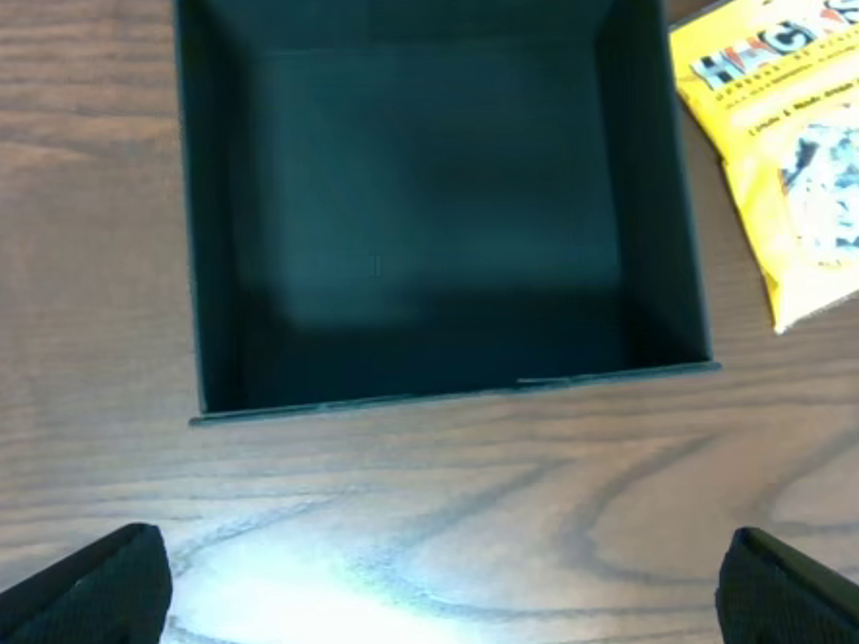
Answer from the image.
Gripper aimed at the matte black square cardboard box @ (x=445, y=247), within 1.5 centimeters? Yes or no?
No

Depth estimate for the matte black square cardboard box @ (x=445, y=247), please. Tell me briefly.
31.4 centimeters.

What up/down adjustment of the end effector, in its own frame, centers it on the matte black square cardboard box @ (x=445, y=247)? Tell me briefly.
It's 2.6 centimeters down.

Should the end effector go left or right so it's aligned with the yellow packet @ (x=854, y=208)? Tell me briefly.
The answer is right.

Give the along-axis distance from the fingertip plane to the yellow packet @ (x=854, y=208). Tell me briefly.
Close to 22.7 centimeters.

